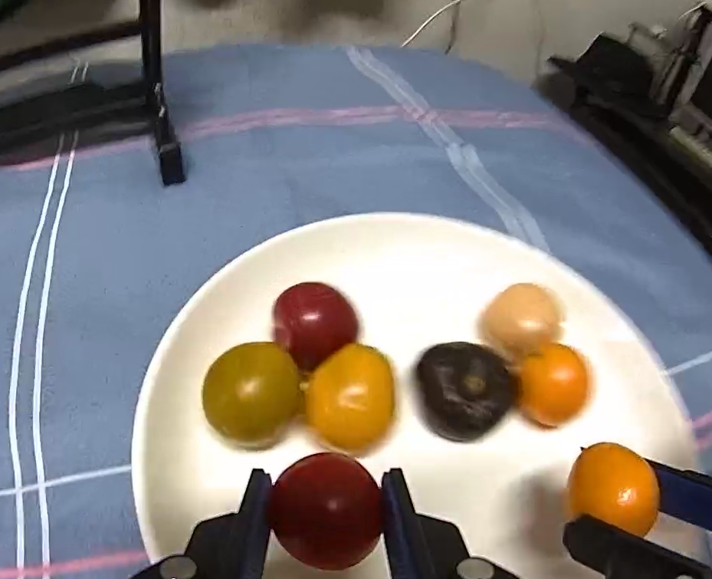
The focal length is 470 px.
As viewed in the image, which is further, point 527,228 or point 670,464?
point 527,228

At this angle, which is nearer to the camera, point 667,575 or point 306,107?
point 667,575

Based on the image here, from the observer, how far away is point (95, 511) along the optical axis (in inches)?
5.89

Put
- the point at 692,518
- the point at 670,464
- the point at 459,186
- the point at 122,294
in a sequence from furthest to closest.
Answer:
the point at 459,186, the point at 122,294, the point at 670,464, the point at 692,518

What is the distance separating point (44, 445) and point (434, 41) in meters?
1.119

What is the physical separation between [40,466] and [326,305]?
0.471 feet

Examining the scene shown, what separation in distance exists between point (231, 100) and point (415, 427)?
0.334 meters

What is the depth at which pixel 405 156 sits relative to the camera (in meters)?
0.352

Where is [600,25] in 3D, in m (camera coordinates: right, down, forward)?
(0.712, -0.794, 1.082)

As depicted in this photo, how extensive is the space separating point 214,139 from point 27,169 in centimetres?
15.9

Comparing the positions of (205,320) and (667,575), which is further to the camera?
(205,320)

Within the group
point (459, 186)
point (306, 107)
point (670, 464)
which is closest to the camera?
point (670, 464)

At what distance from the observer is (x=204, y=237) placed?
27.4 centimetres

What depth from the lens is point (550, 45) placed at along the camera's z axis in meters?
1.101

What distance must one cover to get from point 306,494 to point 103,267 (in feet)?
0.675

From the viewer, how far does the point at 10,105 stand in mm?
272

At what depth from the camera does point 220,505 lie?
0.156 m

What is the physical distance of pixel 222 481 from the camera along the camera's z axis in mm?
164

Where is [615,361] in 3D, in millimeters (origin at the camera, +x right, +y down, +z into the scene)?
(144, 35, 230)

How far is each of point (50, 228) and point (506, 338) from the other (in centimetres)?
28.5

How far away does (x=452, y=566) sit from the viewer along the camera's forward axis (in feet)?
0.250

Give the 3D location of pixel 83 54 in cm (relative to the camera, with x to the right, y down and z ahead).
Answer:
(-53.7, -51.0, 76.4)

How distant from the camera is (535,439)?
207mm
